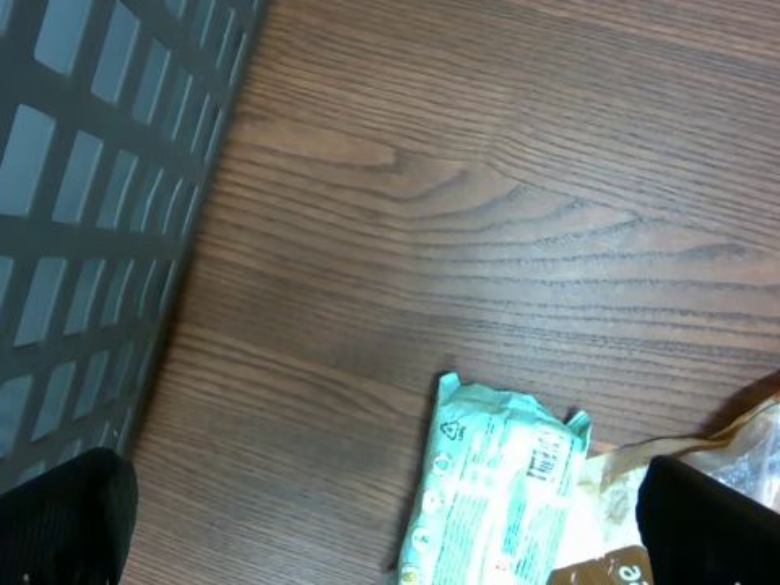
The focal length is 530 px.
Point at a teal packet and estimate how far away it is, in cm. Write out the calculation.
Location: (504, 455)
Edges: (423, 478), (565, 513)
Size in pixels = √((565 - 423)² + (513 - 478)²) = 146 px
Physical size ≈ 7.1 cm
Distance from the camera = focal length × physical size / size in pixels = 530 × 7.1 / 146 = 25.8 cm
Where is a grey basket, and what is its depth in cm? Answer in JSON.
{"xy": [46, 106], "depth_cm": 13.0}
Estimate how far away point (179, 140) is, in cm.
21.8
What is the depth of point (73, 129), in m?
0.144
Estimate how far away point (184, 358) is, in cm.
29.1
